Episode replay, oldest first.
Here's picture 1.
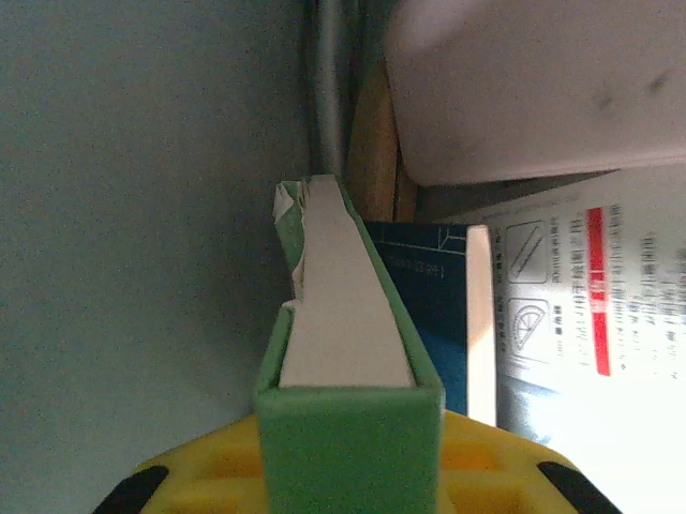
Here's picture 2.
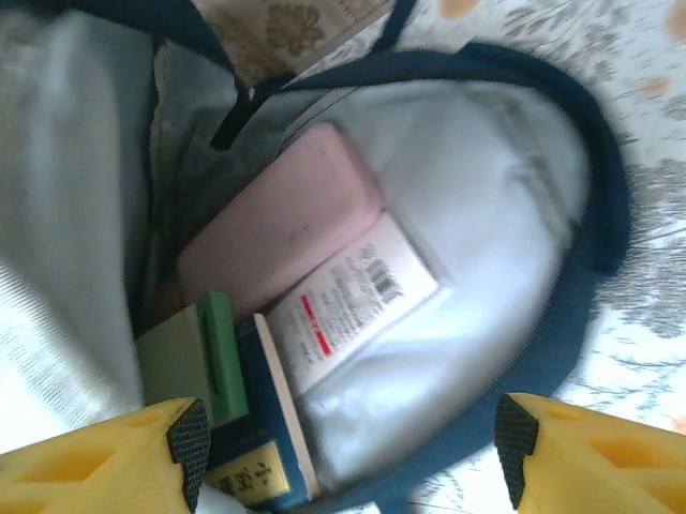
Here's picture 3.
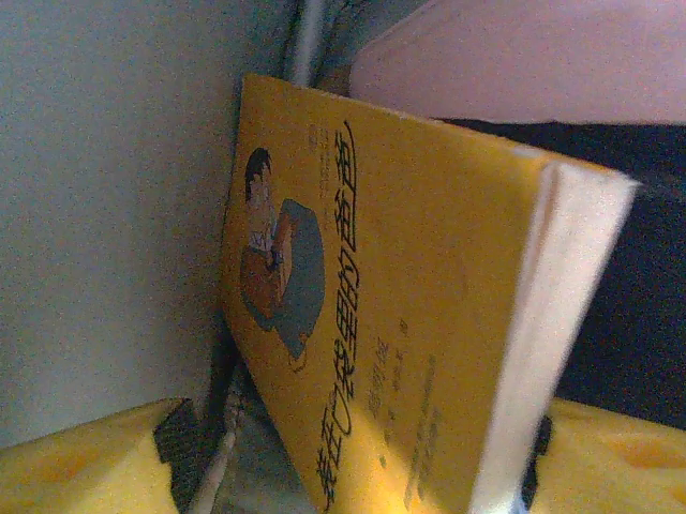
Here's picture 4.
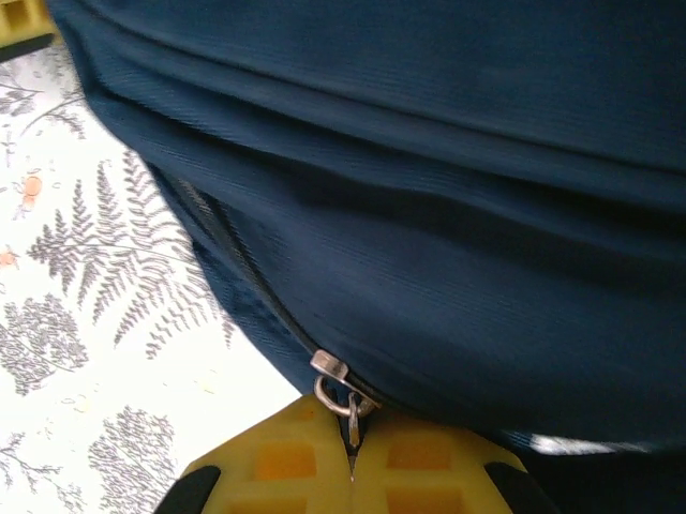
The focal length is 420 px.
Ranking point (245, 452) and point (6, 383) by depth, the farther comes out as point (6, 383).
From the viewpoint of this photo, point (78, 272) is 214mm away.
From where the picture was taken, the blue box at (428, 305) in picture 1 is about 181mm away.
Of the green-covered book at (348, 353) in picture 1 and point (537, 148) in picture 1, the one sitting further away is point (537, 148) in picture 1.
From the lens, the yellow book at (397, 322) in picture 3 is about 107mm away.
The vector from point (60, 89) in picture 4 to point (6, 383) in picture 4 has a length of 165mm.
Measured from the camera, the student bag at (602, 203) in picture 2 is 261mm away.
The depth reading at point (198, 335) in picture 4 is 186mm.
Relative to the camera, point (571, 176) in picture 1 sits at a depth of 144mm.
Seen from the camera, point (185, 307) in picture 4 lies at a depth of 189mm.
